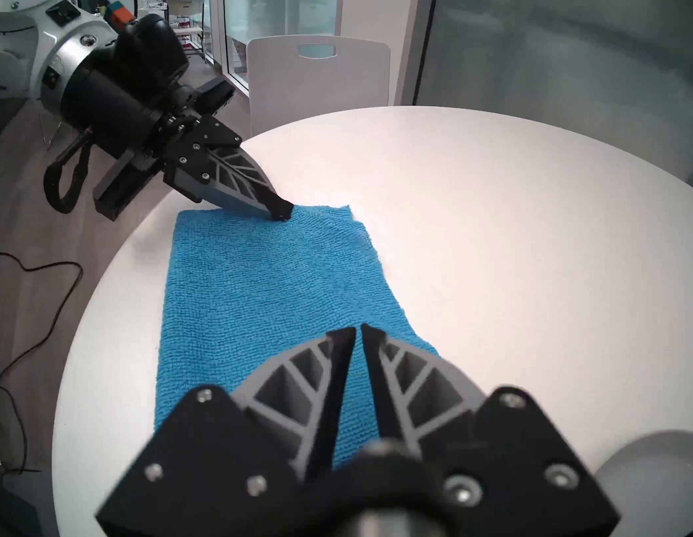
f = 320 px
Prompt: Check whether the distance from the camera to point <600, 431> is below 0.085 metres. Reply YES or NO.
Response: NO.

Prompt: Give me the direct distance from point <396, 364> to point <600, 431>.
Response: 0.157 metres.

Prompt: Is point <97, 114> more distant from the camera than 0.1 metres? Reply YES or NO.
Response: YES.

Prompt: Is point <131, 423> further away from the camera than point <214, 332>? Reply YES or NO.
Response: NO.

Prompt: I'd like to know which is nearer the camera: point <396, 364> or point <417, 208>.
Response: Point <396, 364>.

